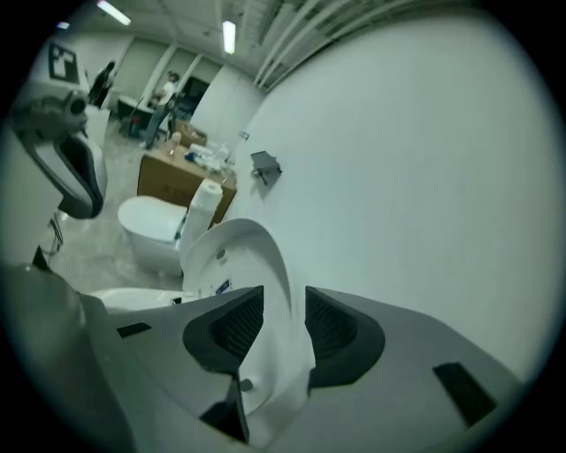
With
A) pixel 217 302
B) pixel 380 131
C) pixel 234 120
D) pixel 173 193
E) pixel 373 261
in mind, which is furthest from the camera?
pixel 234 120

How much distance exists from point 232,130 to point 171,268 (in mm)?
3787

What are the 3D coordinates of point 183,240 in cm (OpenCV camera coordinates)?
(-54.9, 9.0, 64.1)

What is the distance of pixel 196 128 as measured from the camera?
2.699 m

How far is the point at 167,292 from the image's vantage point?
0.398 m

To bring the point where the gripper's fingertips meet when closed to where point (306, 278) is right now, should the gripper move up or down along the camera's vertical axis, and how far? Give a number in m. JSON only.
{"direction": "down", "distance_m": 0.076}

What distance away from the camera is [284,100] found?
1131 millimetres

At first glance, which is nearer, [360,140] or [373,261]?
[373,261]

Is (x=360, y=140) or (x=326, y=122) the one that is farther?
(x=326, y=122)

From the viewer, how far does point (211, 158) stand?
4.090 ft

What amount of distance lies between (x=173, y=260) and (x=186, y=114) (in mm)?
4431

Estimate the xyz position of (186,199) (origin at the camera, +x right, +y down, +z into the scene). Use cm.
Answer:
(-83.5, -21.1, 100.4)

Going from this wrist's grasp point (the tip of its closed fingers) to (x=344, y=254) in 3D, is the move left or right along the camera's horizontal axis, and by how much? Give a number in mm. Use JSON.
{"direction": "right", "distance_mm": 131}

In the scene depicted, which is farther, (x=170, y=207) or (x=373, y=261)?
(x=170, y=207)

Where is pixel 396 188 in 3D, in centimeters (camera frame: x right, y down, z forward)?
(21.8, -6.9, 20.7)

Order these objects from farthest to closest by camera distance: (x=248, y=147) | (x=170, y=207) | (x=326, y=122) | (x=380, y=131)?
1. (x=248, y=147)
2. (x=170, y=207)
3. (x=326, y=122)
4. (x=380, y=131)

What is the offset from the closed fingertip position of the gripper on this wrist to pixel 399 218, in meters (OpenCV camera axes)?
(0.211, -0.062, 0.085)

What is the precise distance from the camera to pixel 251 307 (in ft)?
0.307

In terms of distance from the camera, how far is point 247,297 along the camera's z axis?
93mm

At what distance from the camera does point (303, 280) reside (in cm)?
30.6

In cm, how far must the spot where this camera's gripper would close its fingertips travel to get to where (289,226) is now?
31.6

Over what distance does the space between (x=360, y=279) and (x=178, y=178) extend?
126.5cm

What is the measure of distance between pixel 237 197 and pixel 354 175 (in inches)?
35.95

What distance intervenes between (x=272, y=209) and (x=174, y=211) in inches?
30.18

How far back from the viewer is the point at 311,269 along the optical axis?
30.1 centimetres

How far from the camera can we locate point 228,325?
6.7 centimetres

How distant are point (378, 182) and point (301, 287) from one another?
0.293m
